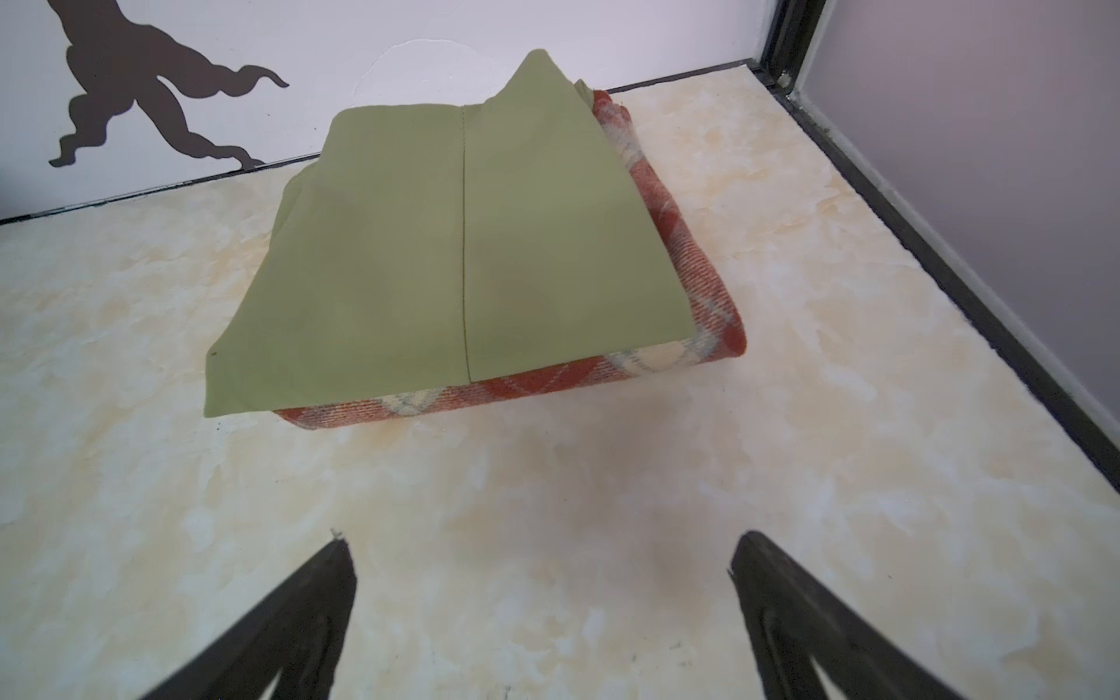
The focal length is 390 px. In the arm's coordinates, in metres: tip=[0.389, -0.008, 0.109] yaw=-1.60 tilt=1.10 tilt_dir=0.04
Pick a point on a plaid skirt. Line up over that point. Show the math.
Plaid skirt: at (697, 267)
Going straight down, the gripper lands at: (569, 592)
Offset right in the image ~ 0.076 m
Offset up in the image ~ 0.129 m
Image right, in the arm's axes = (cos(yaw), sin(yaw)) = (cos(-1.60), sin(-1.60)) = (-0.029, -1.000)
Image up, in the arm's axes = (-sin(yaw), cos(yaw)) = (1.000, -0.029)
Move = offset right * image right + offset up * image up = 0.076 * (-0.029, -1.000) + 0.129 * (1.000, -0.029) = (0.127, -0.080) m
Target = tip + move = (0.389, -0.008) + (0.127, -0.080) = (0.516, -0.088) m
Length of the move = sqrt(0.127**2 + (-0.080)**2) = 0.150 m
Lined up before moving (within 0.02 m)? 0.150 >= 0.02, so no
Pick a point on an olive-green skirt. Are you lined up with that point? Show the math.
Olive-green skirt: at (461, 242)
Going straight down, the gripper lands at: (569, 592)
Offset right in the image ~ -0.044 m
Offset up in the image ~ 0.139 m
Image right, in the arm's axes = (cos(yaw), sin(yaw)) = (cos(-1.60), sin(-1.60)) = (-0.029, -1.000)
Image up, in the arm's axes = (-sin(yaw), cos(yaw)) = (1.000, -0.029)
Move = offset right * image right + offset up * image up = -0.044 * (-0.029, -1.000) + 0.139 * (1.000, -0.029) = (0.140, 0.040) m
Target = tip + move = (0.389, -0.008) + (0.140, 0.040) = (0.529, 0.032) m
Length of the move = sqrt(0.140**2 + 0.040**2) = 0.146 m
Lined up (within 0.02 m)? 0.146 >= 0.02, so no
